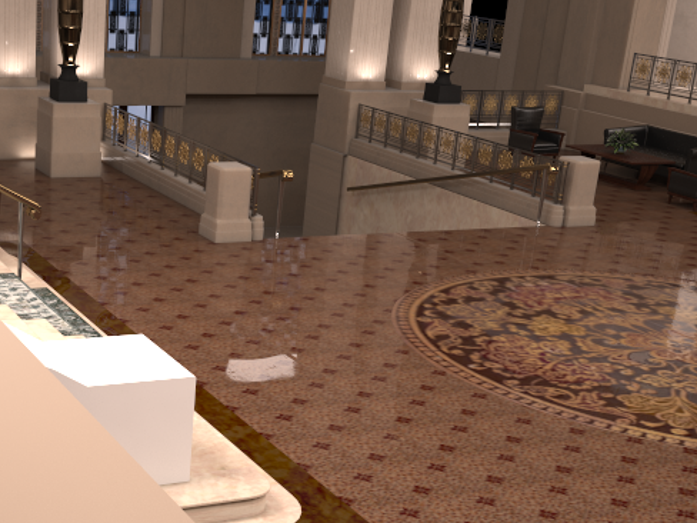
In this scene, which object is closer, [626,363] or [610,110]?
[626,363]

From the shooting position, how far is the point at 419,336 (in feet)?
36.8

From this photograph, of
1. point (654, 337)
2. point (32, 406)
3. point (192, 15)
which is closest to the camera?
point (32, 406)

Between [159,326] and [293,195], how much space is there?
18.0m

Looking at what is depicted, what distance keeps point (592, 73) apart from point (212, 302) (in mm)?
12974

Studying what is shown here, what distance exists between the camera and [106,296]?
37.6 feet

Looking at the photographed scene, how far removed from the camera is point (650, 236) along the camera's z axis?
16255mm

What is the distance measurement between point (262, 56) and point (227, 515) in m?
21.2

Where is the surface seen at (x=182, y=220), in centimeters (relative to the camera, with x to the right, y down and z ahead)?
(-194, -48, 1477)

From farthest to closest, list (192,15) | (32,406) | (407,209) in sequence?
(192,15), (407,209), (32,406)

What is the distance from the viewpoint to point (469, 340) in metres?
11.2

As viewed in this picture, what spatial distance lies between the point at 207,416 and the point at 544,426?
97.1 inches

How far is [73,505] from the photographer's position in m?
5.05

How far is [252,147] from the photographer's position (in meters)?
27.8

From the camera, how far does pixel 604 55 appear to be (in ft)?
74.2

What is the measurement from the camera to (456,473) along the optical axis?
828cm

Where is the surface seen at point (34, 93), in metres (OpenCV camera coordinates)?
(-4.35, -2.34, 17.52)

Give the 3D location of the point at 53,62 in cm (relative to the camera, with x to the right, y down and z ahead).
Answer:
(-420, -284, 1802)

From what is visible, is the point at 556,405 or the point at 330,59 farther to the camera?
the point at 330,59

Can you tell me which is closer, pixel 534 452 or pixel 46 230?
pixel 534 452

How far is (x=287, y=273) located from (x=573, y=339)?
2969 mm

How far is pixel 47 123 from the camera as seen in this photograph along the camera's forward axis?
652 inches

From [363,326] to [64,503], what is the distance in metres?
6.42
